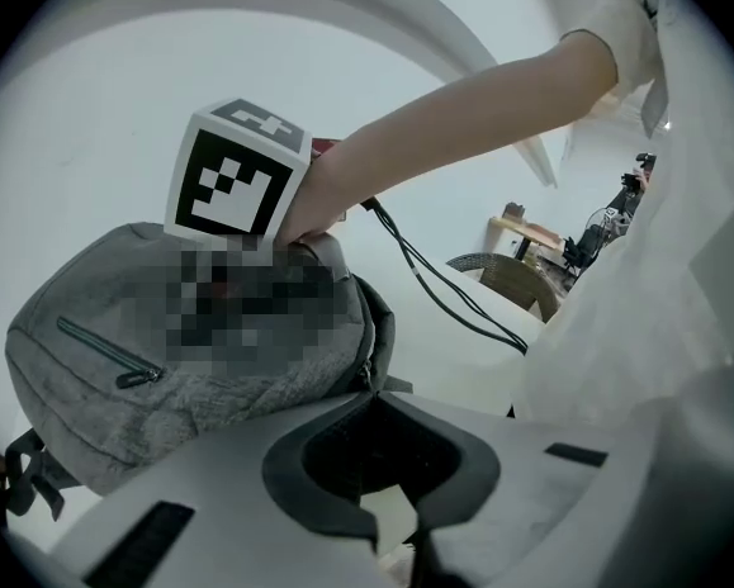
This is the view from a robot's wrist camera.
[request] So how far away from us is the point at (296, 133) in this picture, in millimetres?
[reply] About 110 millimeters from the camera.
[request] Depth comparison between the point at (482, 350) and the point at (430, 440): which is farther?
[reply] The point at (482, 350) lies farther out.
[request] What's the distance to the point at (360, 413) from the camera position, in millimetres?
[reply] The point at (360, 413) sits about 86 millimeters away.
[request] Work out how much farther the point at (416, 307) lies from the camera than the point at (251, 243) does. Measure in millimetres.
[reply] Estimated 141 millimeters.
[request] Give me the range from the camera to the point at (479, 387). Measure in millimetres.
[reply] Estimated at 161 millimeters.
